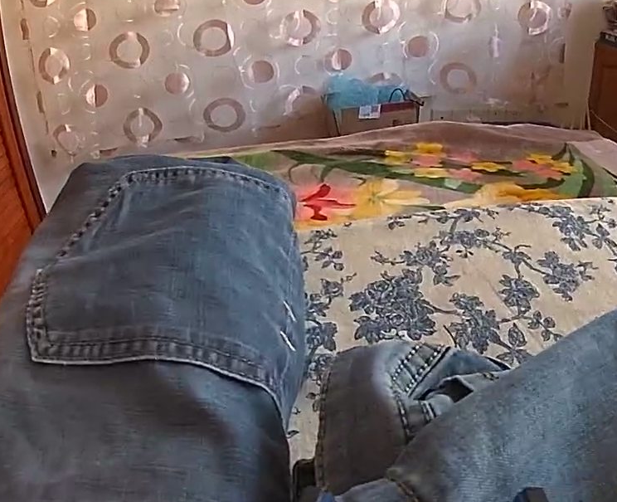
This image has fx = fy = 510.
point column 242, row 330 camera depth (centimetres): 19.7
distance camera to point column 19, row 239 (centimetres): 99.8
estimated depth of point column 499, row 409 (centimetres): 10.8
z offset point column 372, row 51 from point column 20, row 322 (centimetres): 170.7
Distance (point column 20, row 322, point column 242, row 330) (centimetres): 10.5
